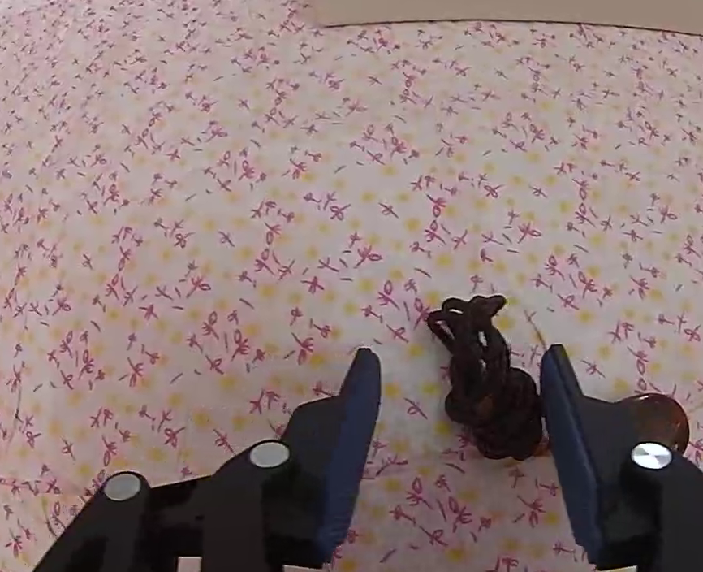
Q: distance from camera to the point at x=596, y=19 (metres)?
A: The depth is 0.207 metres.
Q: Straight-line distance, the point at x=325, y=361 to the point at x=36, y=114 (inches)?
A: Just about 7.9 inches.
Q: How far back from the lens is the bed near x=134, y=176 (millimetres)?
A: 183 millimetres or so.
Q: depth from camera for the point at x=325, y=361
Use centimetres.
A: Maybe 14.5 centimetres.
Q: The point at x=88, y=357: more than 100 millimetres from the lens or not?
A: Yes.
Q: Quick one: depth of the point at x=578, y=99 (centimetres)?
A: Approximately 18.5 centimetres.
